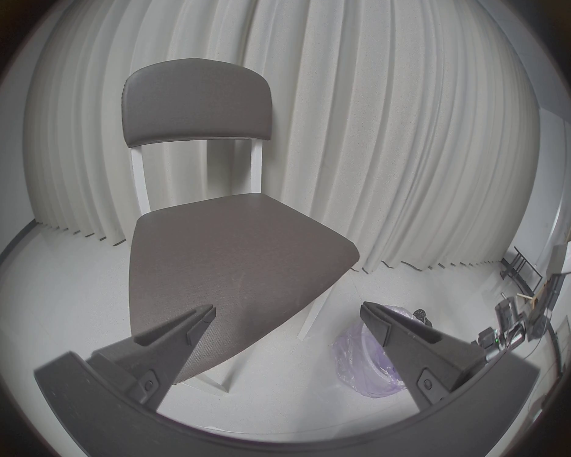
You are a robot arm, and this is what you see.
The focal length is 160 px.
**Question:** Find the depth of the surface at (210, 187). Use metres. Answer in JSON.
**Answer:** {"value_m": 0.57}

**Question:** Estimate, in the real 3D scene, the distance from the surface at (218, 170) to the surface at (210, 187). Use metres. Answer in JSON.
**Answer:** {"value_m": 0.08}

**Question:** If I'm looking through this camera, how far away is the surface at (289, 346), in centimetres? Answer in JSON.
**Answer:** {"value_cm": 47}

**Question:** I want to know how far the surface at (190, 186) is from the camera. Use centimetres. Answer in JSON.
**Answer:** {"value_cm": 61}

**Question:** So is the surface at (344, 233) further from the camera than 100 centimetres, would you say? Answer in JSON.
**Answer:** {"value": false}

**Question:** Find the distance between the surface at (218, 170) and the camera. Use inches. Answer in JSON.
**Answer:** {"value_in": 22}

